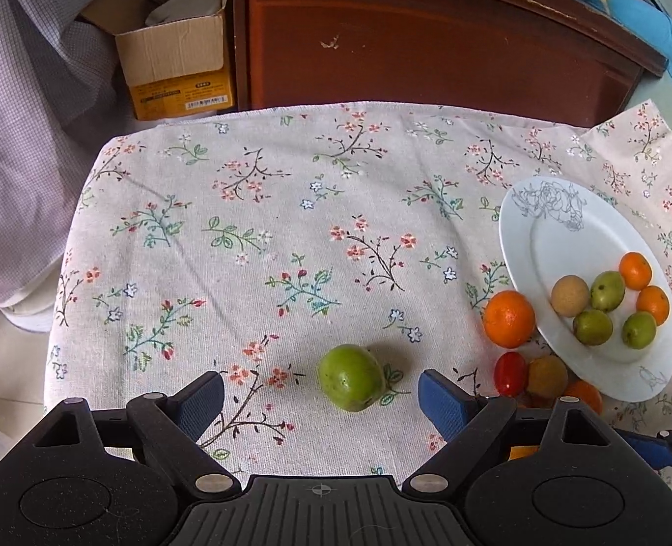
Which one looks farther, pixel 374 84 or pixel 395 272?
pixel 374 84

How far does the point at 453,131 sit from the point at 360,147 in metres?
0.093

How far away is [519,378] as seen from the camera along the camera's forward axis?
179mm

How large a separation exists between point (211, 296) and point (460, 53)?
28.8cm

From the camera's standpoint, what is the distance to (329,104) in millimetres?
305

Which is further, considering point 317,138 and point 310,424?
point 317,138

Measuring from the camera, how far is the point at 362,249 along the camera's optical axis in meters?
0.234

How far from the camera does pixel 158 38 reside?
1.022ft

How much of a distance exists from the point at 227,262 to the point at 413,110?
22.2cm

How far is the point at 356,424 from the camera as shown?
17.3 centimetres

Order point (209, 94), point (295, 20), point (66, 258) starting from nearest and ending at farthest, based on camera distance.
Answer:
point (66, 258) < point (295, 20) < point (209, 94)

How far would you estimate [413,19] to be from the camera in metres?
0.242

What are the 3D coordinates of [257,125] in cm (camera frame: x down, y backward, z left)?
(-12.4, -28.5, 6.4)

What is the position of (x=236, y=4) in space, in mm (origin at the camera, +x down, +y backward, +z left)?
(-207, -218, 73)

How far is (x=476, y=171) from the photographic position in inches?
11.49

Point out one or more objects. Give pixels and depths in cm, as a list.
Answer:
- orange (509, 318): 18.9 cm
- white plate (563, 239): 26.2 cm
- dark wooden cabinet (420, 47): 26.7 cm
- floral cloth (273, 224): 23.7 cm
- lone green fruit (350, 385): 15.9 cm
- cardboard box (175, 62): 34.0 cm

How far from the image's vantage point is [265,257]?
0.728ft

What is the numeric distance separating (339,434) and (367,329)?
0.201 feet
